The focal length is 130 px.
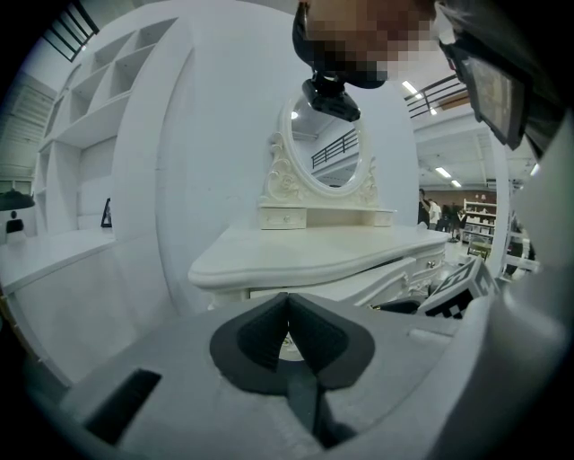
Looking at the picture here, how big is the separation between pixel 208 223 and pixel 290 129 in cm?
55.6

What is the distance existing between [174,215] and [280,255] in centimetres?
56.0

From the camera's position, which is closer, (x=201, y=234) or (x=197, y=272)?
(x=197, y=272)

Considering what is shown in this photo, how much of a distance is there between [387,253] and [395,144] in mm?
1062

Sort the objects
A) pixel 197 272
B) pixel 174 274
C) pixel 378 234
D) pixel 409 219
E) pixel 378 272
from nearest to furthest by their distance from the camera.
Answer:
pixel 197 272 → pixel 378 272 → pixel 378 234 → pixel 174 274 → pixel 409 219

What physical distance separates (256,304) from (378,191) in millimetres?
961

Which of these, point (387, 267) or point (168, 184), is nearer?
point (387, 267)

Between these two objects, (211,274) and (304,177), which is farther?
(304,177)

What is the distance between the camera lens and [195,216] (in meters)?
0.519

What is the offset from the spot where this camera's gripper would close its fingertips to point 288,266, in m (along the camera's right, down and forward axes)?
(-0.008, 0.002, 0.082)

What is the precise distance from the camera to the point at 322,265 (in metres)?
0.197

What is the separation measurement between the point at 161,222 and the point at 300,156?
0.713 meters

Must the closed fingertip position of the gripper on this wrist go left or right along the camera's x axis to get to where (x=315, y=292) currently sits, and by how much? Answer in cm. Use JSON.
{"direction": "right", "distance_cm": 3.0}

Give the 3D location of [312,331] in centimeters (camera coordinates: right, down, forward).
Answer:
(1.5, 6.6, 7.4)

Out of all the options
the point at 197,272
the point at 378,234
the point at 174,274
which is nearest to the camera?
the point at 197,272

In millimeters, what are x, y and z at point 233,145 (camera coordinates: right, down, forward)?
(-240, -365, 517)

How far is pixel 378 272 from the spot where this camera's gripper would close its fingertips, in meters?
0.205

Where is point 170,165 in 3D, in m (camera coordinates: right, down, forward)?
(-0.515, -0.274, 0.452)

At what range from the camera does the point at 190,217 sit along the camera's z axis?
51.4 cm

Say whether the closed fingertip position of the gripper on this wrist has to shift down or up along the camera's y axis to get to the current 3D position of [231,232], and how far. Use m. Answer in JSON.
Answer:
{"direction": "up", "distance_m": 0.040}

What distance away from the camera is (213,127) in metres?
0.477

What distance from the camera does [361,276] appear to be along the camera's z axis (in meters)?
0.219

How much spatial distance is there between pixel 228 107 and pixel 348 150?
67.1 centimetres

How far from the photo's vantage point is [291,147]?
54.8cm

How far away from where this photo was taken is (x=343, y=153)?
26.73 inches

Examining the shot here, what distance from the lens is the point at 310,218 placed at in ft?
1.935

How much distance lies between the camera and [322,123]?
617mm
